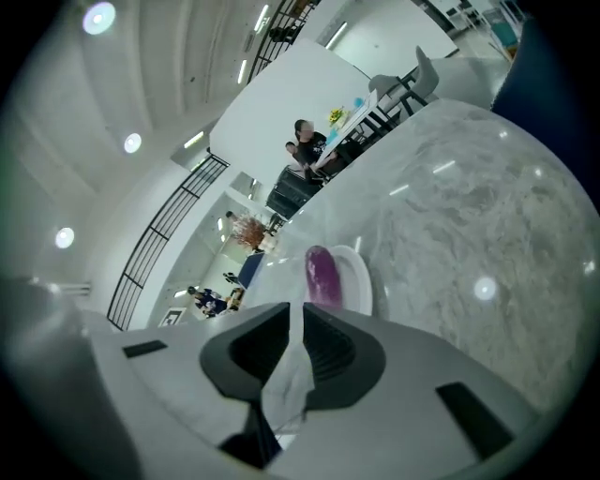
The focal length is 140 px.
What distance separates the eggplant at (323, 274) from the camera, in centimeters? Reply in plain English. The eggplant at (323, 274) appears at a camera distance of 19.2 cm.
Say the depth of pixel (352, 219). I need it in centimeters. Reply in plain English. In this image, the depth of pixel (352, 219) is roughly 26.7 cm.
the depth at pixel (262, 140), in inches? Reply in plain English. The distance between the lens and pixel (262, 140) is 125.9 in.
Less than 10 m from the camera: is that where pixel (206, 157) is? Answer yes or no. yes
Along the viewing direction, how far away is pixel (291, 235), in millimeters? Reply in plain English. Seen from the camera, pixel (291, 235) lies at a depth of 626 mm.
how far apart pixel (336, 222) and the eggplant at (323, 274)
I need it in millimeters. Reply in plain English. The vector from pixel (336, 222) to the eggplant at (323, 274) has a length of 160 mm.
